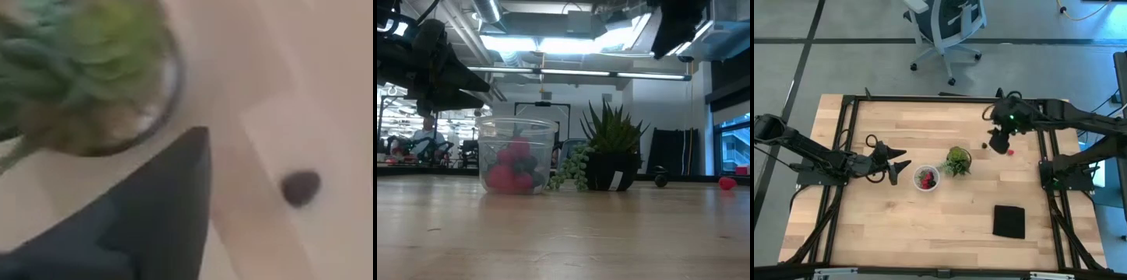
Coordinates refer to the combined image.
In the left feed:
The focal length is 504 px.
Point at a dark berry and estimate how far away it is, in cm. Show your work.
Pixel: (299, 187)
Edge pixels: (280, 189), (319, 189)
Apparent size = 319 - 280 = 39 px
True size: about 2.7 cm
Distance from the camera = focal length * true size / apparent size = 504 * 2.7 / 39 = 34.9 cm
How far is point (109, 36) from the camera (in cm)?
28.4
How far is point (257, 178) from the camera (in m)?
0.35
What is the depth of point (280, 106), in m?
0.36
